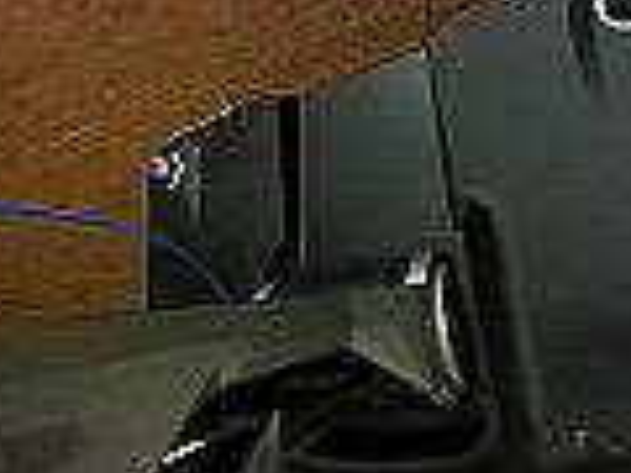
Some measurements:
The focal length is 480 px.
<question>Is it pixel (407, 302) or pixel (465, 286) that's closer to the camera?</question>
<answer>pixel (407, 302)</answer>
<question>camera to pixel (560, 344) distance pls</question>
<answer>36.7 centimeters</answer>
<question>Guess how far pixel (307, 218) is from the lens.</question>
<answer>55.5 centimeters</answer>
<question>Which of pixel (202, 375) and pixel (375, 228) is the camera farther from?</question>
<answer>pixel (375, 228)</answer>
<question>Work out how far pixel (460, 139) is from the camera's viewpoint.</question>
<answer>43.5 centimeters</answer>
